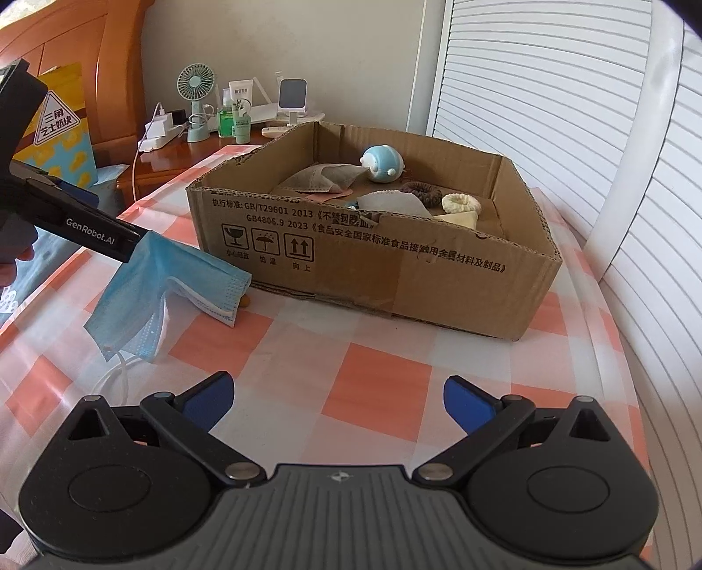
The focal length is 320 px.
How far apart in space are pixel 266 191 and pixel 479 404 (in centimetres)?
29.1

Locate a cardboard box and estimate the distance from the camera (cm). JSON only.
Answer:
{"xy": [395, 272], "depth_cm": 20.2}

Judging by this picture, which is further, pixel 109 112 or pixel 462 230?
pixel 109 112

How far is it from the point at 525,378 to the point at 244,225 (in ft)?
0.714

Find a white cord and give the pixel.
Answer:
(123, 373)

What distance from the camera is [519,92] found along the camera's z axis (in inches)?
18.30

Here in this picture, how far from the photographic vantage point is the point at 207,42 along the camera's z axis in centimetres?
67.6

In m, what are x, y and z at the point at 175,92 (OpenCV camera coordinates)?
(-0.508, -0.644, 0.762)

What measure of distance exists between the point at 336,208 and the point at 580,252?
330 millimetres

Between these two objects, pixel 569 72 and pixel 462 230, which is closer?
pixel 462 230

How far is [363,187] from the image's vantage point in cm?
35.7

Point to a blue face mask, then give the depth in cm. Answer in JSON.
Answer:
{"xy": [166, 286], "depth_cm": 22.1}

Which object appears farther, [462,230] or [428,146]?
[428,146]

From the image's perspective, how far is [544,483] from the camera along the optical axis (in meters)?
0.047

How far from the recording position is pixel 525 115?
46.8 centimetres

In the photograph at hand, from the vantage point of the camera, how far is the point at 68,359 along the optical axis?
0.181m

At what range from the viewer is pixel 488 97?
1.884ft

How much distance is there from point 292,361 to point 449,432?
10.4cm

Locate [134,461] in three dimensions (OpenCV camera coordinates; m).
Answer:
(-0.041, 0.032, 0.050)

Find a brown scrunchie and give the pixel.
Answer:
(421, 193)

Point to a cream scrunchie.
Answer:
(461, 204)

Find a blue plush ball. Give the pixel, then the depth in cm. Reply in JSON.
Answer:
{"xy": [382, 163], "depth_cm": 34.4}

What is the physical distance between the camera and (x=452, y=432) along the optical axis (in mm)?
168
